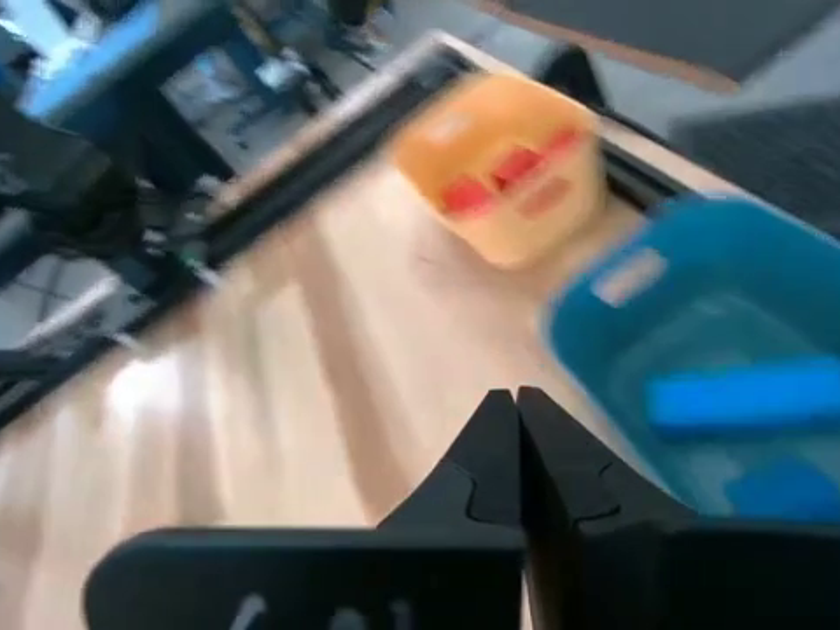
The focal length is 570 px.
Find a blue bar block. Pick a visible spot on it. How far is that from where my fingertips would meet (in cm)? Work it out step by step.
Where the fingertips would meet: at (510, 416), depth ≈ 10.9 cm
Blue bar block: at (786, 394), depth ≈ 22.5 cm
Forward = object depth − fingertip depth = 22.5 − 10.9 = 11.6 cm
Right of the fingertips ≈ 12.1 cm
Down from the fingertips ≈ 1.1 cm
Straight-line distance = √(forward² + right² + down²) = √(11.6² + 12.1² + 1.1²) = 16.8 cm
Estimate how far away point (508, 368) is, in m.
0.32
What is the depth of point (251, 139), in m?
3.06
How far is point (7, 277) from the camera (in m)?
0.86
